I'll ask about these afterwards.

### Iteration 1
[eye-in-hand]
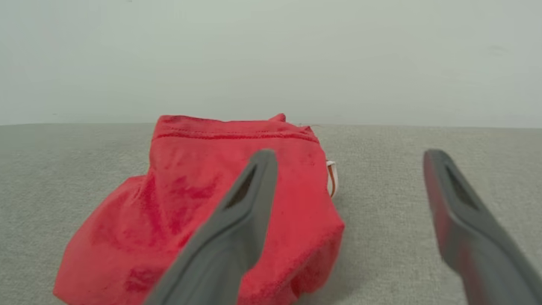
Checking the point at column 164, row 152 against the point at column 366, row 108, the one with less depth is the point at column 164, row 152.
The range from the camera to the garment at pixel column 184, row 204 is 26.3 centimeters.

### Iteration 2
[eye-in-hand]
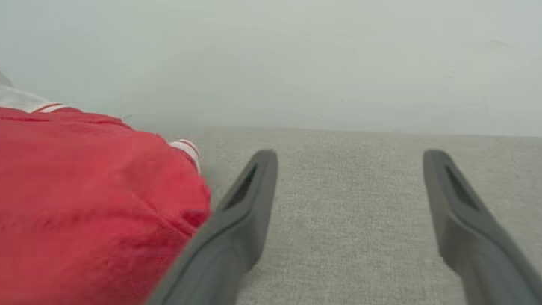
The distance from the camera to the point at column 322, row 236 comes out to 26.7 centimeters.
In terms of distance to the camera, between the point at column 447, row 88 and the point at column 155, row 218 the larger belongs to the point at column 447, row 88.

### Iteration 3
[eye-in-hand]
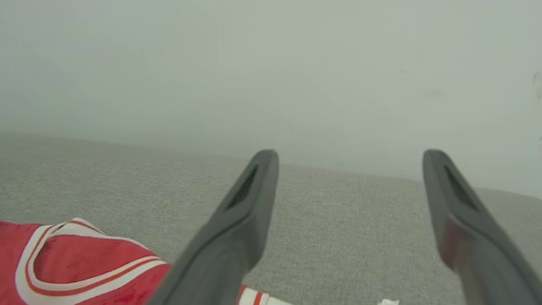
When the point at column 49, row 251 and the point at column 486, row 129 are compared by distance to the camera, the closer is the point at column 49, row 251.
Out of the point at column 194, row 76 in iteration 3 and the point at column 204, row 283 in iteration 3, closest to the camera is the point at column 204, row 283 in iteration 3.
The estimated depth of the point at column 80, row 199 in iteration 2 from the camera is 20.0 centimeters.
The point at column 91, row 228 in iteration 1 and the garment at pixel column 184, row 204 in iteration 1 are 6.2 centimeters apart.
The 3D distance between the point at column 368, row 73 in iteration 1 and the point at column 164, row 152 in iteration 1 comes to 45.8 centimeters.
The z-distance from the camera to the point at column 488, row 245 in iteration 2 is 6.7 centimeters.
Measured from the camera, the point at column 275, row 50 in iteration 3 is 58.8 centimeters away.
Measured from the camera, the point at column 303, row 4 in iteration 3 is 54.4 centimeters away.
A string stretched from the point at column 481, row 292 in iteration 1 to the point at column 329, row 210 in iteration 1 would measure 16.3 centimeters.
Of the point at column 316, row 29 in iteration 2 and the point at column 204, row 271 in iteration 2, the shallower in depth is the point at column 204, row 271 in iteration 2.
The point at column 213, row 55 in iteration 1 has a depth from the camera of 71.3 centimeters.
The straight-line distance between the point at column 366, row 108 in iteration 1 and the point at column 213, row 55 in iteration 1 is 30.4 centimeters.
